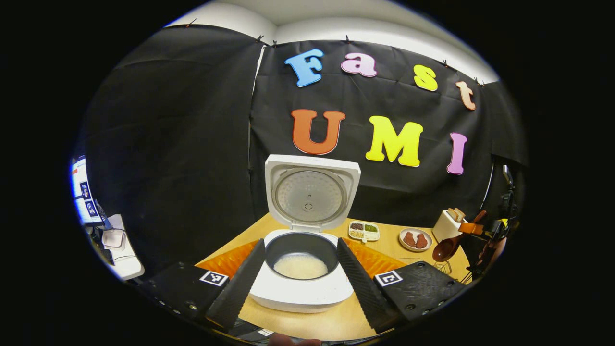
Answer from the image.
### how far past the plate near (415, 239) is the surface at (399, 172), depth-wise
Relative to the plate near (415, 239), the surface at (399, 172) is further back by 24.1 cm.

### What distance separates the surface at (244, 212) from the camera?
Relative to the camera, the surface at (244, 212) sits at a depth of 95.7 cm.

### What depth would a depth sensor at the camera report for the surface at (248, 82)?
Seen from the camera, the surface at (248, 82) lies at a depth of 73.5 cm.

